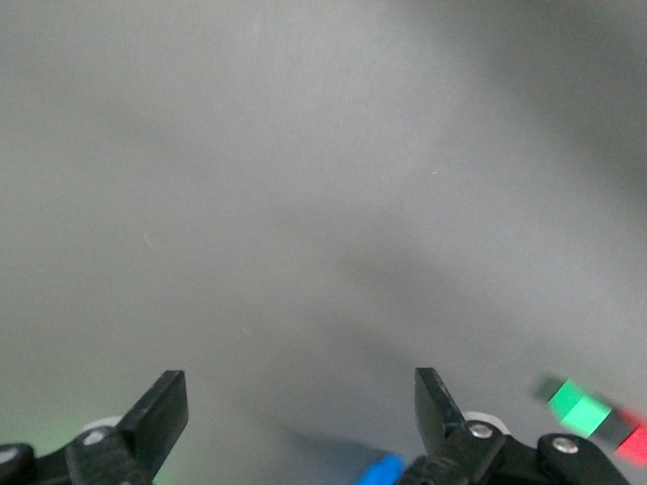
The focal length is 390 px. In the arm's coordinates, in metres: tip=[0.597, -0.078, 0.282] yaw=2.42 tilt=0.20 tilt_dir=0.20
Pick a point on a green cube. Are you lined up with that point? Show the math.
Green cube: at (581, 409)
Going straight down, the gripper lands at: (347, 241)
Offset right in the picture ≈ 0.259 m
Offset up in the picture ≈ -0.185 m
Picture right, in the arm's axes = (cos(yaw), sin(yaw)) = (cos(2.42), sin(2.42)) = (-0.751, 0.661)
Picture up, in the arm's axes = (-sin(yaw), cos(yaw)) = (-0.661, -0.751)
Move = offset right × picture right + offset up × picture up = 0.259 × (-0.751, 0.661) + (-0.185) × (-0.661, -0.751) = (-0.072, 0.310) m
New position = tip + move = (0.597, -0.078) + (-0.072, 0.310) = (0.525, 0.232) m
Length of the move = √((-0.072)² + 0.310²) = 0.318 m
Lined up (within 0.02 m)? 0.318 ≥ 0.02, so no
